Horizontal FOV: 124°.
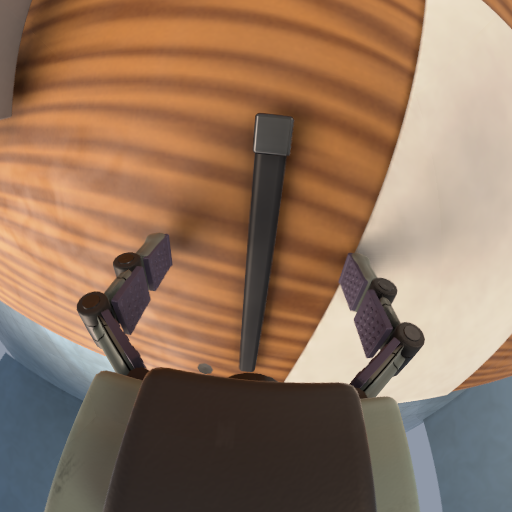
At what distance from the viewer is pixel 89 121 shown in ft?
0.337

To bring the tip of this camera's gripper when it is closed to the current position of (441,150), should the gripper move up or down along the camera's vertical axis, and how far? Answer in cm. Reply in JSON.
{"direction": "up", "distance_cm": 6.2}

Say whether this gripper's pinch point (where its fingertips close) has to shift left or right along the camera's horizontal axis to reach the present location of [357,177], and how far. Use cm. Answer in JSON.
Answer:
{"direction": "right", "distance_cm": 5.5}

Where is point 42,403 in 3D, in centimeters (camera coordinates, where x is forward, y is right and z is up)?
(256.6, -412.0, -284.7)

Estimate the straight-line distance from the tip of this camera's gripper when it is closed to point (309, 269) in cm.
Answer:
3.7

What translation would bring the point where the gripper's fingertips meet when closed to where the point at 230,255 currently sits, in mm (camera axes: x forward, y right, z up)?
(9, -17, 1)

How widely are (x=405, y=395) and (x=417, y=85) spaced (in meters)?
0.377

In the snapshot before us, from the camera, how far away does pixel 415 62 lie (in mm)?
76

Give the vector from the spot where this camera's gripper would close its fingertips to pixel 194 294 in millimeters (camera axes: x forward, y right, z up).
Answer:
(29, -46, -27)

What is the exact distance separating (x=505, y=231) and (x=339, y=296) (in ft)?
0.532

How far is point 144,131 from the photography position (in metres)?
0.108

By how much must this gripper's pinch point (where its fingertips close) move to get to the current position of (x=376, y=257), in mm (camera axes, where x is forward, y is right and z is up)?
(0, 77, 0)

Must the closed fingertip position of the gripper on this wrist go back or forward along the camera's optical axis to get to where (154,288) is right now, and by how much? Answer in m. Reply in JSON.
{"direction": "back", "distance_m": 0.020}

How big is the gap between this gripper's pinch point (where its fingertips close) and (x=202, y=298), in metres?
0.059

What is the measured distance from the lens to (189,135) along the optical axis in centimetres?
11.0

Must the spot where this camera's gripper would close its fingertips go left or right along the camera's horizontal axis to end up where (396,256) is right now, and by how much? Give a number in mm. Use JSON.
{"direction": "right", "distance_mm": 92}

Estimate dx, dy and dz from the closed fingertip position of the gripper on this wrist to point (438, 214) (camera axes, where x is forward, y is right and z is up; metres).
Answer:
(-0.021, 0.117, 0.028)

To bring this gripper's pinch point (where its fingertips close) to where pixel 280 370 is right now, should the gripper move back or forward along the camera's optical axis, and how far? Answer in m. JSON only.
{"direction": "forward", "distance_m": 0.080}

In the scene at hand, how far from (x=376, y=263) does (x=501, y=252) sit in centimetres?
13.8

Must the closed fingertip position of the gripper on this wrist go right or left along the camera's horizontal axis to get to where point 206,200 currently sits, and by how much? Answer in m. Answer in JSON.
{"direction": "left", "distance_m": 0.029}
